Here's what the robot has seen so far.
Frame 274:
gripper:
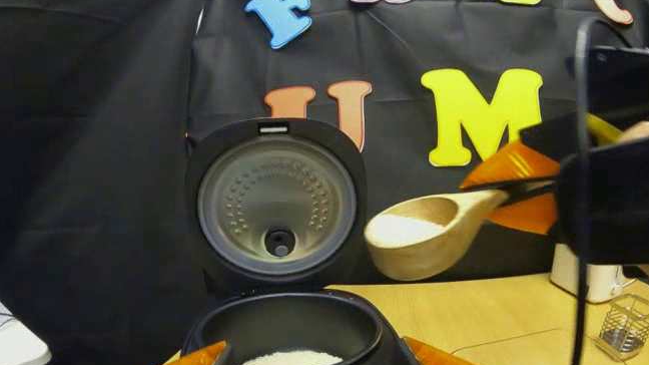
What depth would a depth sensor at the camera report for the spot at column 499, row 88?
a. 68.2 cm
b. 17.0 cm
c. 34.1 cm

a.

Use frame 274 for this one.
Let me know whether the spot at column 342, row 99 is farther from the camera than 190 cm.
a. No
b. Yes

a.

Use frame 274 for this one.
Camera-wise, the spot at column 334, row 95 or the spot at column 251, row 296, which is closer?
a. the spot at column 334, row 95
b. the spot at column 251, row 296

b.

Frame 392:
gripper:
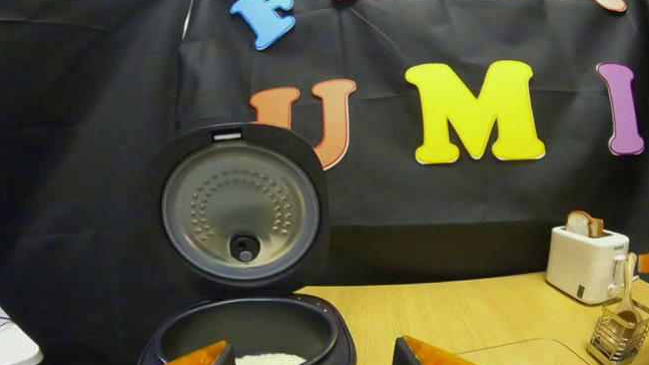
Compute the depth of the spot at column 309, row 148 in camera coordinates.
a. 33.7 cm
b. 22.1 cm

a.

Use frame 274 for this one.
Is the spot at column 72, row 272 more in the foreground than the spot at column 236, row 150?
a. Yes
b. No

b.

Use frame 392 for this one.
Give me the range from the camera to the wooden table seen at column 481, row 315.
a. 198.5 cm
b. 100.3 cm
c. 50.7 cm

c.

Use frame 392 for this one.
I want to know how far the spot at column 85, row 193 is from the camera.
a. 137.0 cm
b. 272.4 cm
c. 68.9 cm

c.

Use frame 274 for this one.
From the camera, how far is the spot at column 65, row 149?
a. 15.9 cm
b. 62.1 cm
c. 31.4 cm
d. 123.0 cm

b.

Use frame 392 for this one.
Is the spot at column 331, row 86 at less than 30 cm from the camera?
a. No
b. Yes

a.

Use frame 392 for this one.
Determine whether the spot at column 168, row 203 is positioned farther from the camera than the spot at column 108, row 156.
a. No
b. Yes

a.

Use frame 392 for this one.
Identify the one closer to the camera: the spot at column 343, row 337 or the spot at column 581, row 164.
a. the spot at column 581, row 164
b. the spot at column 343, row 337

b.

